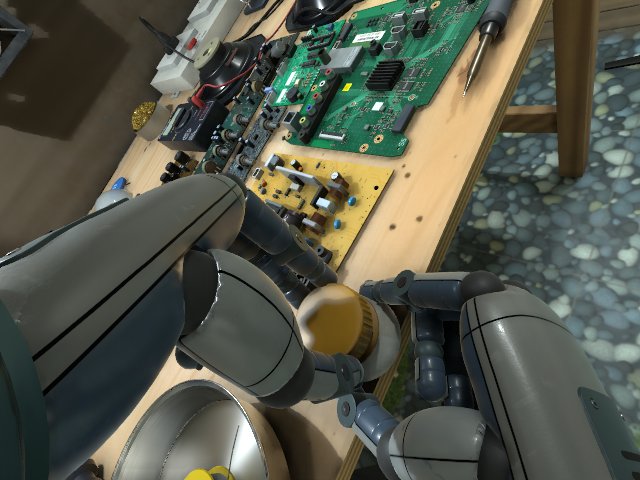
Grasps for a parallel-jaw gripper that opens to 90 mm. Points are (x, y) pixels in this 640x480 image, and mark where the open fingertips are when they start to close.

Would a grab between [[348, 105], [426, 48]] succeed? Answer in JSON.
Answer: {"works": true}

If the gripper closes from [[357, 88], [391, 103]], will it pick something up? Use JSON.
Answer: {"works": false, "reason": "slips"}

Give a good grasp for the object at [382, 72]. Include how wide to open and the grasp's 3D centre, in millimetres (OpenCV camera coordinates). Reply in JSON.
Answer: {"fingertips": [[363, 78], [409, 79]], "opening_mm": 50, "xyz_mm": [58, -143, 286]}

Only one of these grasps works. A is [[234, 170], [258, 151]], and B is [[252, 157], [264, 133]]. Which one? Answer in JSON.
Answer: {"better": "A", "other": "finger_hits_object"}

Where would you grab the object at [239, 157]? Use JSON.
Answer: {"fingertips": [[242, 175], [256, 149]]}

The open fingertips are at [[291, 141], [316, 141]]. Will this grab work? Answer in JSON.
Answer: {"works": false, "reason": "slips"}

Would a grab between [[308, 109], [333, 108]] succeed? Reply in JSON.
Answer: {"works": true}

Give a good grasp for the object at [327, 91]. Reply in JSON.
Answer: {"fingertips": [[302, 105], [343, 107]]}

